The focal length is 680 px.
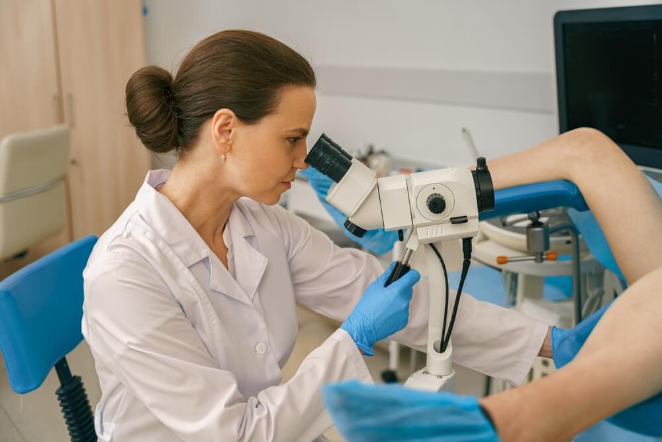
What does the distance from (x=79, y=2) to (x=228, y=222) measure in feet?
10.5

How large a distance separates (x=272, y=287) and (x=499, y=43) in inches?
78.2

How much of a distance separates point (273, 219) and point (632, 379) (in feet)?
3.11

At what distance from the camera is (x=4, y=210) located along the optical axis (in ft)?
10.5

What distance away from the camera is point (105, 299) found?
112 cm

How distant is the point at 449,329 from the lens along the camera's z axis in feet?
3.67

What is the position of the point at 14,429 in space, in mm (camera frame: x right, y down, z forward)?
(-1206, 794, 2588)

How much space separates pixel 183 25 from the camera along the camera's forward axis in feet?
15.3

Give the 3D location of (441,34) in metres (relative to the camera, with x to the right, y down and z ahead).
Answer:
(0.52, -0.88, 3.20)

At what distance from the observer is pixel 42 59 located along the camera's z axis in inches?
159

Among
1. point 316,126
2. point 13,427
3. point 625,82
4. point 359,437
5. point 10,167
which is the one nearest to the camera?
point 359,437

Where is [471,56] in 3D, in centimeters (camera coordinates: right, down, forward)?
(64, -75, 310)

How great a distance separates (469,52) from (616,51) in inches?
45.2

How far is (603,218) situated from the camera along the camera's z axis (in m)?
1.19

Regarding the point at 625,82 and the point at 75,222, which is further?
the point at 75,222

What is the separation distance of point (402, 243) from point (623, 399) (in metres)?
1.59

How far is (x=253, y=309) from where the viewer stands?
1.35 metres

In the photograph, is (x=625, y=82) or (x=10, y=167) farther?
(x=10, y=167)

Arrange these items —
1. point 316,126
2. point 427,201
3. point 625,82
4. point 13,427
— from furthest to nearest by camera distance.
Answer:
1. point 316,126
2. point 13,427
3. point 625,82
4. point 427,201

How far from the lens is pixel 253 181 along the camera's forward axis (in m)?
1.29

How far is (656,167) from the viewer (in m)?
1.96

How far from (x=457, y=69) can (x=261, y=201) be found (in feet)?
6.83

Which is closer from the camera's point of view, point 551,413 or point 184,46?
point 551,413
